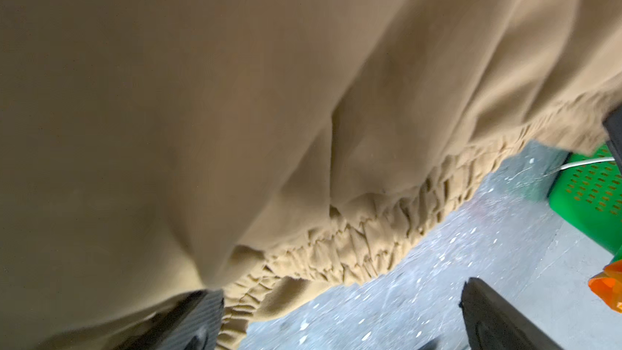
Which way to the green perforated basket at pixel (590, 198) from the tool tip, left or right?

The answer is right.

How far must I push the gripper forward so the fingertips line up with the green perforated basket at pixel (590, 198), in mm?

Roughly 198 millimeters.

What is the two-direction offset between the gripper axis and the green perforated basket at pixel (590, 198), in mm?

It's 323 millimeters to the right and 101 millimeters down in the gripper's frame.

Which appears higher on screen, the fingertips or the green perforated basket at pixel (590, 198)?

In the frame, the green perforated basket at pixel (590, 198) appears higher than the fingertips.

